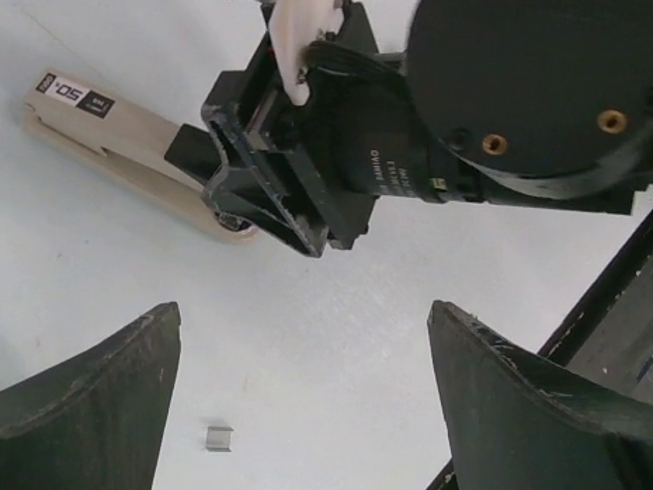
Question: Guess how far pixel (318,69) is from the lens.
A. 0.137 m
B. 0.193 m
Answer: B. 0.193 m

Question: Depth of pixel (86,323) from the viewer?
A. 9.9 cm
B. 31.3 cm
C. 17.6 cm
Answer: B. 31.3 cm

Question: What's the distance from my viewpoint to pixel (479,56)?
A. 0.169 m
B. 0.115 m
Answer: B. 0.115 m

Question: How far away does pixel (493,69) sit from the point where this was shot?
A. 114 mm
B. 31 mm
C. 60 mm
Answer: A. 114 mm

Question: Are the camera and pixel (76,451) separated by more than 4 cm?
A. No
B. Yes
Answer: B. Yes

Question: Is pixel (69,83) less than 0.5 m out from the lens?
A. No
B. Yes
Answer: B. Yes

